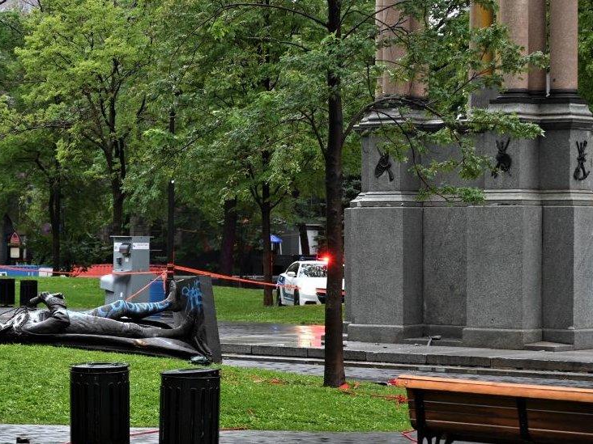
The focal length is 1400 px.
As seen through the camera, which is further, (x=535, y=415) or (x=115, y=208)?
(x=115, y=208)

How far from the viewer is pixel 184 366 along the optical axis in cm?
1784

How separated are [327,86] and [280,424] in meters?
5.14

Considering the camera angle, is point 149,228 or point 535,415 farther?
point 149,228

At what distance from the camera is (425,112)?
25.6 meters

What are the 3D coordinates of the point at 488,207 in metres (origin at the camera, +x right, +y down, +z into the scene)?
(3.29, -0.25, 24.05)

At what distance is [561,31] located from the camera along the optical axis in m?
24.2

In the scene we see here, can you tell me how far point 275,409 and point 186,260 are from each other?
2391 inches

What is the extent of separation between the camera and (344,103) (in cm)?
1972

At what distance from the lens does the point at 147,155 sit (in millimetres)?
18348

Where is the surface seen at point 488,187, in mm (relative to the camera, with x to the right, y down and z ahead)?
(3330, -605, 24317)

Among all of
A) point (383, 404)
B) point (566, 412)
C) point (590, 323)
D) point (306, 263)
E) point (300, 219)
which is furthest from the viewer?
point (300, 219)

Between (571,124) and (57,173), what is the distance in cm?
3389

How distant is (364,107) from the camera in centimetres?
1818

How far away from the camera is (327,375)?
17.5 meters

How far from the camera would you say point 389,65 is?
22.2 m

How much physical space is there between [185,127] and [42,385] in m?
19.9

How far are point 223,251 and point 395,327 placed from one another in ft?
102

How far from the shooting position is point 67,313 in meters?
19.6

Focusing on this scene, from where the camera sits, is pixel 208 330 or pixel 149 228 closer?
pixel 208 330

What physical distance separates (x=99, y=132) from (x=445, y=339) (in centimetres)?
2496

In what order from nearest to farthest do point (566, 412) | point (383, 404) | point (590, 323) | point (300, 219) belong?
1. point (566, 412)
2. point (383, 404)
3. point (590, 323)
4. point (300, 219)

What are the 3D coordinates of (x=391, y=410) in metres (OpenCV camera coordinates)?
(1.04, 2.07, 15.35)
